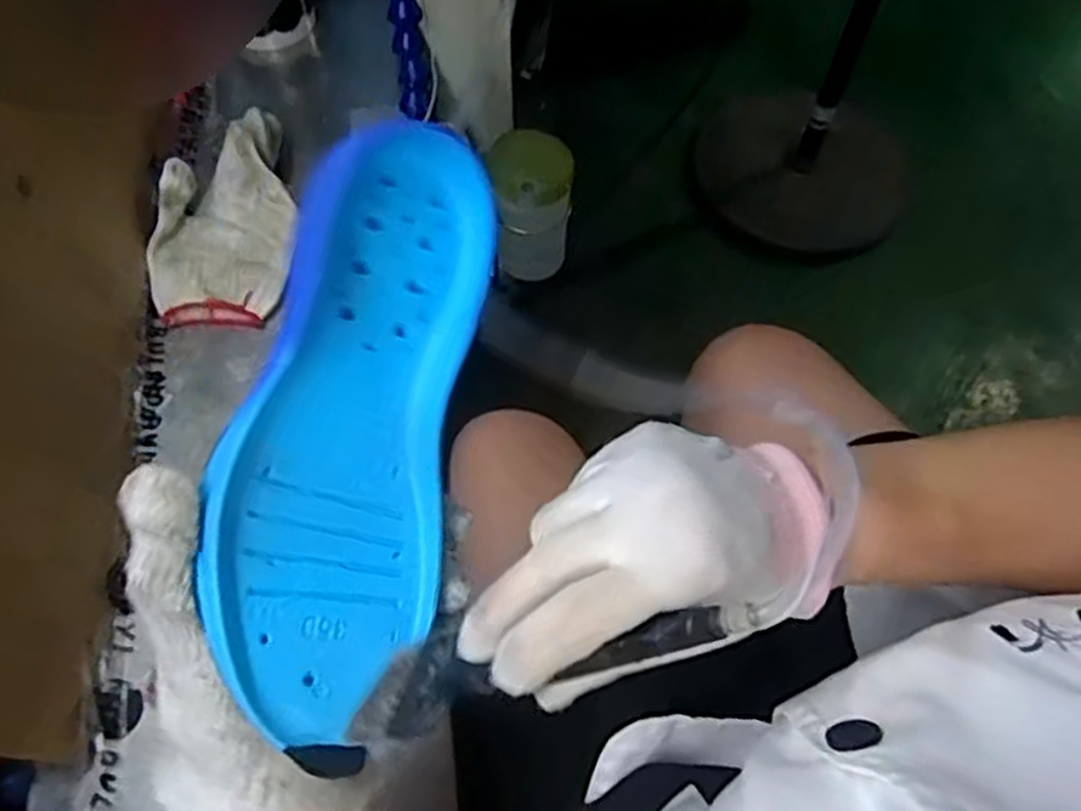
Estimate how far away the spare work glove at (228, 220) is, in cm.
61.3
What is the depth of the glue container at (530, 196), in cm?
76.7
